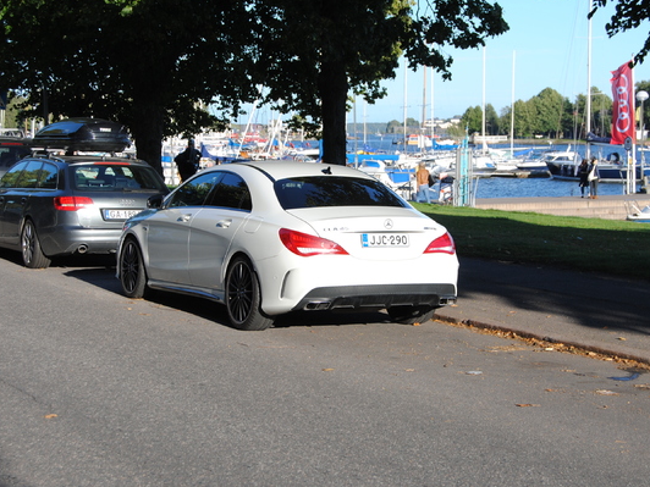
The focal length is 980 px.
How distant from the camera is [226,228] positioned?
961cm

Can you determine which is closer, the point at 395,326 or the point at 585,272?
the point at 395,326

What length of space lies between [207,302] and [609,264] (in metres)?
5.63

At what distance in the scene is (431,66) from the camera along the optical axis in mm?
21600

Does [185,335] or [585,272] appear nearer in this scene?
[185,335]

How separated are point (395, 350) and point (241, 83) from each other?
58.7 feet

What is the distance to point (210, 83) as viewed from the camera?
2796cm

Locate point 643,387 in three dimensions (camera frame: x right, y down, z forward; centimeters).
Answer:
(239, 108, 735)

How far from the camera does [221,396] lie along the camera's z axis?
6.73 metres

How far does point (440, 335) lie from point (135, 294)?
12.6ft

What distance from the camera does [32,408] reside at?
6352 millimetres

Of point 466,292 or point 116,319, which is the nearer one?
point 116,319

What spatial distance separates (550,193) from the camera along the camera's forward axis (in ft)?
232

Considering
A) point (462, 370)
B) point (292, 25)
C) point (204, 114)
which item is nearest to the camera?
point (462, 370)

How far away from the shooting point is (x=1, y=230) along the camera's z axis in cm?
1544

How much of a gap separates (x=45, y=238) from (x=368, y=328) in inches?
241

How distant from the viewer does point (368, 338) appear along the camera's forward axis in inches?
363

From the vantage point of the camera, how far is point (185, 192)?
35.7ft

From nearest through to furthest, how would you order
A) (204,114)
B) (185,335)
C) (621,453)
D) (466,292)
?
(621,453) → (185,335) → (466,292) → (204,114)

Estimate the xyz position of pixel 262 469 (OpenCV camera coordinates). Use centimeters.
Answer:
(-33, 118, 513)

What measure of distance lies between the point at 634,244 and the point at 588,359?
964cm

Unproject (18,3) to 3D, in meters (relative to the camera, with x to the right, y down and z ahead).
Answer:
(-8.12, -6.39, 25.91)

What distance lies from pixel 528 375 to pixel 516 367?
29 cm
